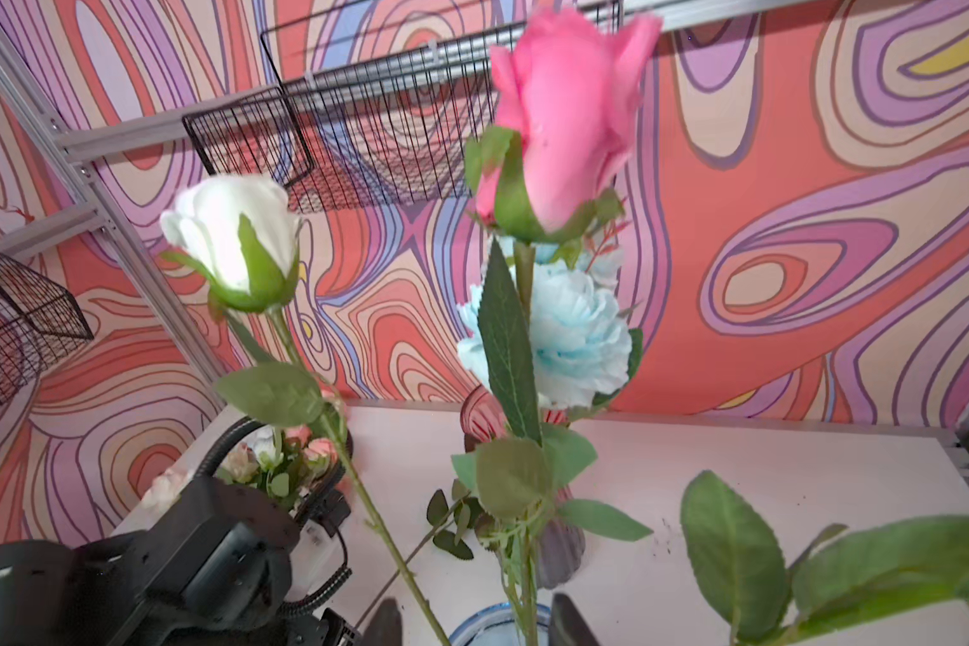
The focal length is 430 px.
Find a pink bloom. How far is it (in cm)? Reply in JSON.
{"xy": [565, 81], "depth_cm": 11.8}
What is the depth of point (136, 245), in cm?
73.7
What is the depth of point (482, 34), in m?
0.399
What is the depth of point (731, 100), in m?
0.411
